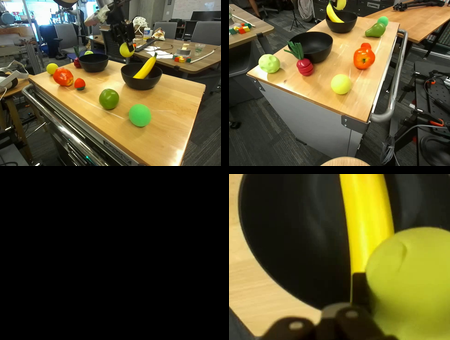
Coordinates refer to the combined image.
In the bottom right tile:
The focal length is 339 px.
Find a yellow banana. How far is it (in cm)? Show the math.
Position in the image: (365, 205)
Edge pixels: (343, 201), (388, 195)
Apparent size = √((388 − 343)² + (201 − 195)²) = 45 px
Actual size ≈ 3.3 cm
Distance = focal length × actual size ÷ apparent size = 339 × 3.3 ÷ 45 = 24.9 cm
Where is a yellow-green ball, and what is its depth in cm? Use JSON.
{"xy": [428, 321], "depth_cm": 13.8}
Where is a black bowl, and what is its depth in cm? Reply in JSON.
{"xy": [293, 224], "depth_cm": 28.9}
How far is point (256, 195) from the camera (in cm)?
24.9
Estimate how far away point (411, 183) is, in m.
0.276
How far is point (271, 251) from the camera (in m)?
0.278
